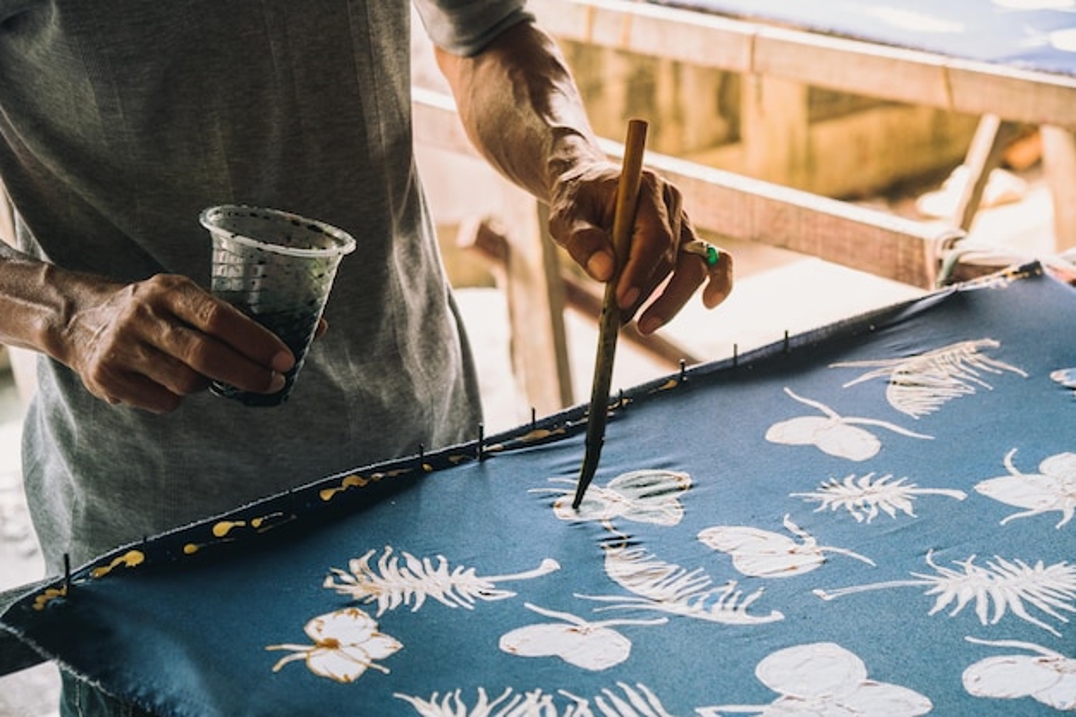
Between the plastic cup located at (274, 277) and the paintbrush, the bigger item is the paintbrush.
